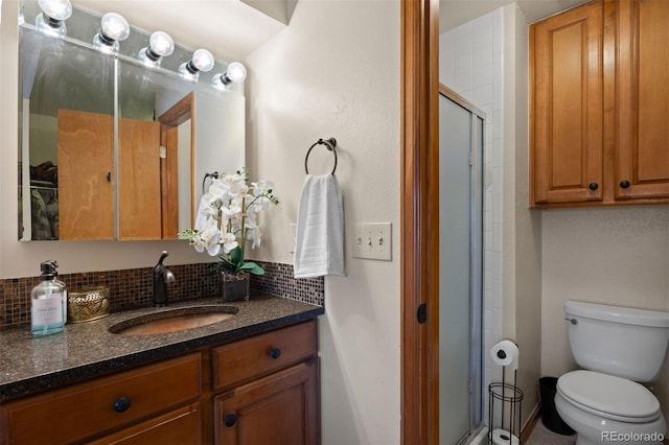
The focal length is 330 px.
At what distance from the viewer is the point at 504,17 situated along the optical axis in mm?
1819

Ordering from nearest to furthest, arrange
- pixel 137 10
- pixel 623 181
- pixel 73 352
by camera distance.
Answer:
1. pixel 73 352
2. pixel 137 10
3. pixel 623 181

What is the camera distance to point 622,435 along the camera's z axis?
1.44 meters

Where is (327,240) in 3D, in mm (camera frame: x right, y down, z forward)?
(-24, 64, 1159)

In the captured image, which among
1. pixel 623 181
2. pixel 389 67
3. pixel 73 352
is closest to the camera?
pixel 73 352

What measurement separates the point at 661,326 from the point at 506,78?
1498 millimetres

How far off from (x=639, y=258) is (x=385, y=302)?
1.71 m

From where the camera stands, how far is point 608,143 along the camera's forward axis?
172cm

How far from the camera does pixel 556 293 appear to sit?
2.11m

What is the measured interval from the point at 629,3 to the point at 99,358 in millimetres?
2626

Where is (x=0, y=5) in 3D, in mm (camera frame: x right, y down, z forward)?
(-1102, -716, 1091)

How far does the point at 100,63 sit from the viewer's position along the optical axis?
127 centimetres

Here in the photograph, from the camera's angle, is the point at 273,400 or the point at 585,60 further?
the point at 585,60

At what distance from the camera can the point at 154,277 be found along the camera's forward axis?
4.40 ft

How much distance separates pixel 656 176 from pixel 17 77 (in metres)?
2.68

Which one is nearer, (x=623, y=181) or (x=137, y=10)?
(x=137, y=10)

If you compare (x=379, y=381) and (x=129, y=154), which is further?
(x=129, y=154)

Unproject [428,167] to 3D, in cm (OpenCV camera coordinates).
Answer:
(30, -18, 106)

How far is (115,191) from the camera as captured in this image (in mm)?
1301

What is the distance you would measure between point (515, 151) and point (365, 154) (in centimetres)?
112

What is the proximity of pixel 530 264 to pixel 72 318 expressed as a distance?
2.25 meters

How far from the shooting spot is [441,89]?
149 centimetres

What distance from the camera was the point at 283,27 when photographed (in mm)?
1488
